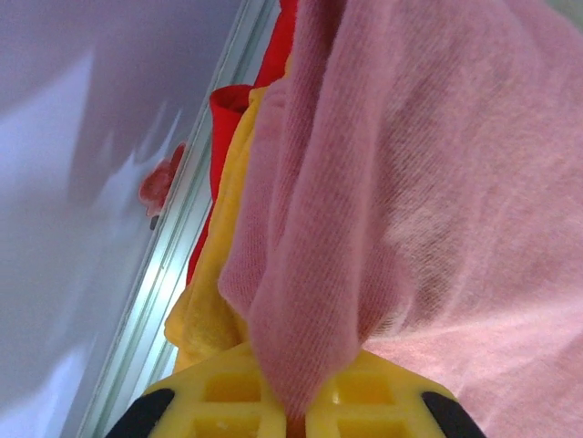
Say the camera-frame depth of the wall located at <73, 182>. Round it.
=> ~8 in
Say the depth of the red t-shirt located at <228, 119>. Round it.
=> ~8 in
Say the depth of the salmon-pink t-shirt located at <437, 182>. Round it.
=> ~3 in
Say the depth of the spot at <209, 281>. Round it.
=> ~7 in
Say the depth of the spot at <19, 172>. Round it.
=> ~6 in
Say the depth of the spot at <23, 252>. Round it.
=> ~7 in
